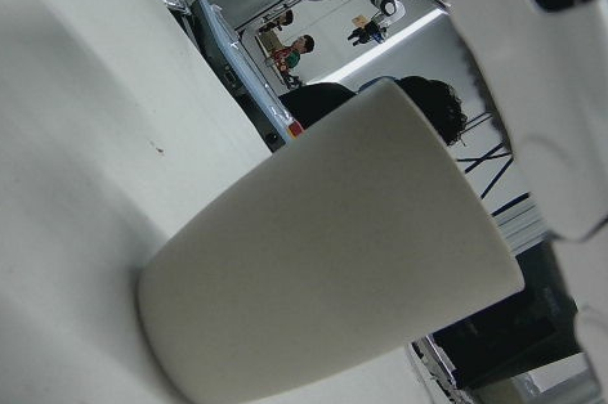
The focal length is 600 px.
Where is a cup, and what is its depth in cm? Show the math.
Position in the image: (323, 286)
Opposite edges: (254, 168), (365, 361)
Size in the image = √((365 - 254)² + (361 - 168)²) = 223 px
Physical size ≈ 6.4 cm
Depth = focal length × physical size / size in the image = 600 × 6.4 / 223 = 17.2 cm
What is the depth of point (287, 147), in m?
0.18
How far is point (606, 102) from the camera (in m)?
0.07
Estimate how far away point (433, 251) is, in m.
0.15
